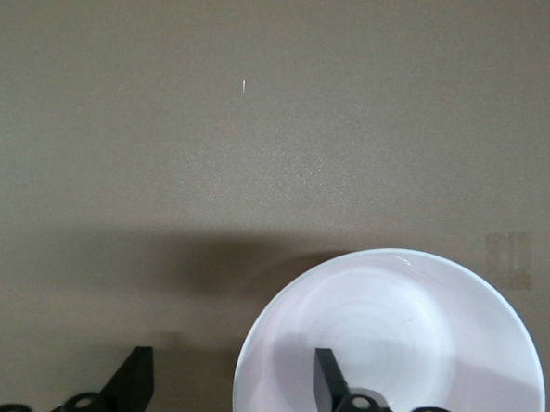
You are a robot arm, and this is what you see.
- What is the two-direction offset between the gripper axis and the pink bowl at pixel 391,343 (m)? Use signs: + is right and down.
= 0.078, -0.003
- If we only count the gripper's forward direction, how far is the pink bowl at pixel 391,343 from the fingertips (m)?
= 0.014
